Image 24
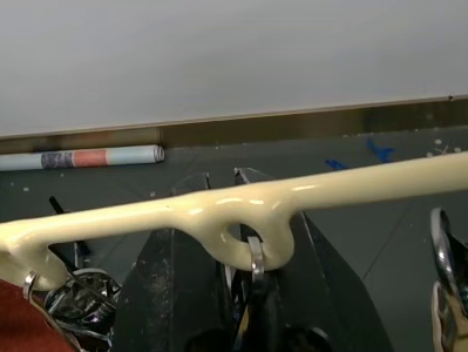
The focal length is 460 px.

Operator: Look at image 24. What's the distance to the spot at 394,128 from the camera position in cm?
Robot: 104.8
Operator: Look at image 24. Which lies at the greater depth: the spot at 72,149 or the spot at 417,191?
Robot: spot at 72,149
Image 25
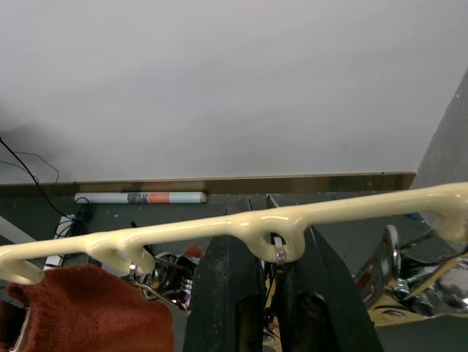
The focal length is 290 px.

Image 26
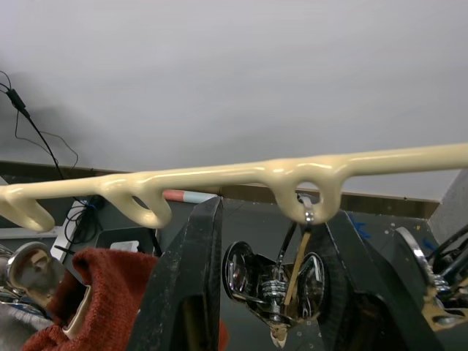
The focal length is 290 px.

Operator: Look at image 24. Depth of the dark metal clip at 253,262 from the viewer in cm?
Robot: 6.9
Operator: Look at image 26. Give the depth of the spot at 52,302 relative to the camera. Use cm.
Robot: 11.0
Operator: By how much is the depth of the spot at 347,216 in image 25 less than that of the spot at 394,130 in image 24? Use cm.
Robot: 99.1
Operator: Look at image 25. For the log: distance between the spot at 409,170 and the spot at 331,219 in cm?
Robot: 103.7
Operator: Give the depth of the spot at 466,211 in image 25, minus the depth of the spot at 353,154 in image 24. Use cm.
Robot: -97.9
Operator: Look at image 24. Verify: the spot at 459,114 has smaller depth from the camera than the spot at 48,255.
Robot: No.
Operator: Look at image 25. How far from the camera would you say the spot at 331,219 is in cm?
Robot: 6.1
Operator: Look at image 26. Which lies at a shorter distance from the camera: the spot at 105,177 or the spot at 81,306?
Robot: spot at 105,177
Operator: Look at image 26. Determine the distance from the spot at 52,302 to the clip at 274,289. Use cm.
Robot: 8.8
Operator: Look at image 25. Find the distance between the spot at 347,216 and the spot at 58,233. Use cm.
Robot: 122.2
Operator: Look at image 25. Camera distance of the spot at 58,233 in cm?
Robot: 105.4
